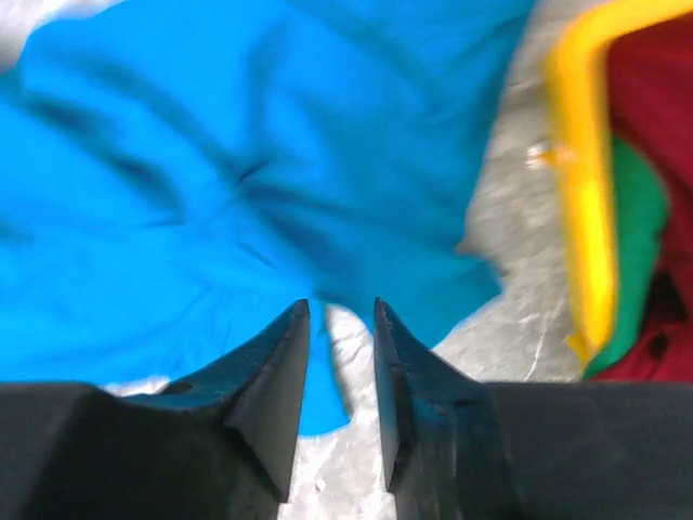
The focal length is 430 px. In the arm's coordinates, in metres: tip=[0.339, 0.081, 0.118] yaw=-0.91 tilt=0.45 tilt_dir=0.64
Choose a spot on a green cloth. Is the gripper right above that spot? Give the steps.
Green cloth: pixel (641, 199)
Going straight down, the gripper lands at: (346, 215)
Error right in the picture ≈ 0.137 m
Error up in the picture ≈ 0.023 m
Picture right, in the arm's axes = (cos(yaw), sin(yaw)) = (cos(-0.91), sin(-0.91)) = (0.614, -0.790)
Picture up, in the arm's axes = (-sin(yaw), cos(yaw)) = (0.790, 0.614)
Move = error right × picture right + error up × picture up = 0.137 × (0.614, -0.790) + 0.023 × (0.790, 0.614) = (0.102, -0.094) m
Goal = tip + move = (0.339, 0.081) + (0.102, -0.094) = (0.441, -0.013) m
Length of the move = √(0.102² + (-0.094)²) = 0.139 m
Lined up (within 0.02 m)? 0.139 ≥ 0.02, so no
